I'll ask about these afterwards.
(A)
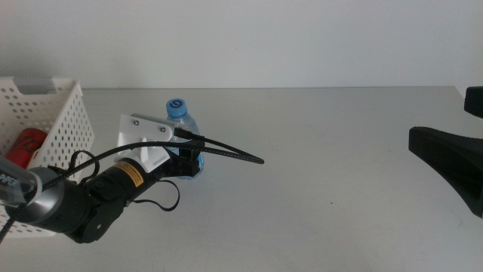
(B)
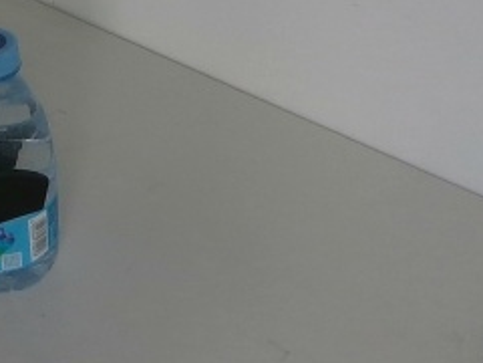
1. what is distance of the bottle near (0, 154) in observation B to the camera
~486 mm.
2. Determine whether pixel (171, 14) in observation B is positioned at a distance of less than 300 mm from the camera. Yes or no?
No.
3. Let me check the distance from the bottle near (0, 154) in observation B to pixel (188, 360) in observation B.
~160 mm.
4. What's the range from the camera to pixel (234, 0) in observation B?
~693 mm.
